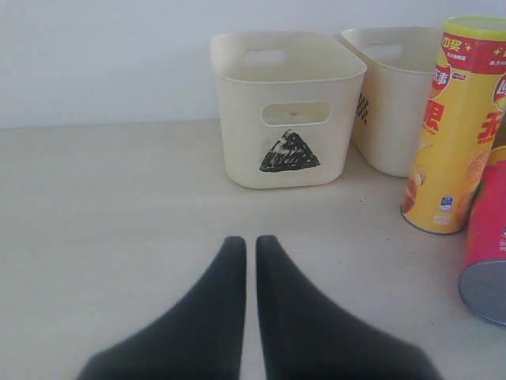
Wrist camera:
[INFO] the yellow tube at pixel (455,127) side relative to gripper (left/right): Right.
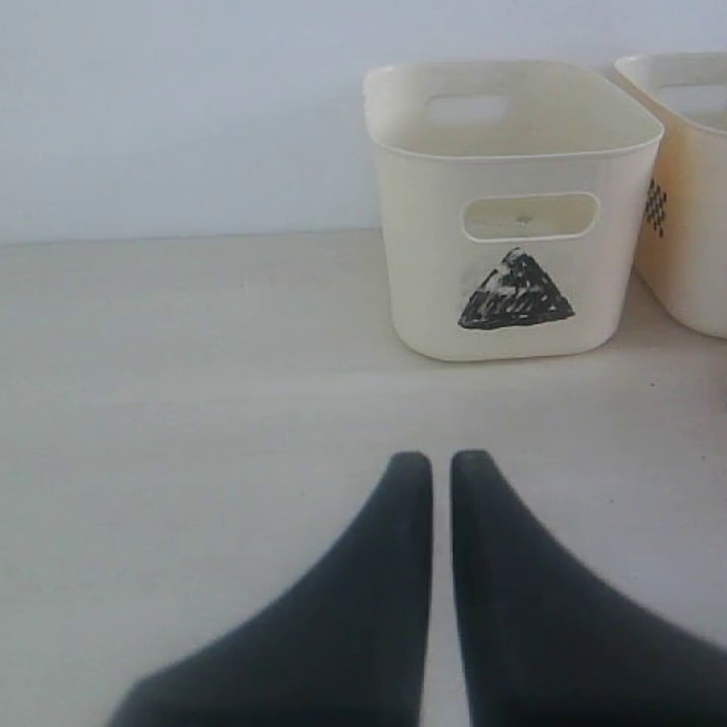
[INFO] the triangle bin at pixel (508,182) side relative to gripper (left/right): Right.
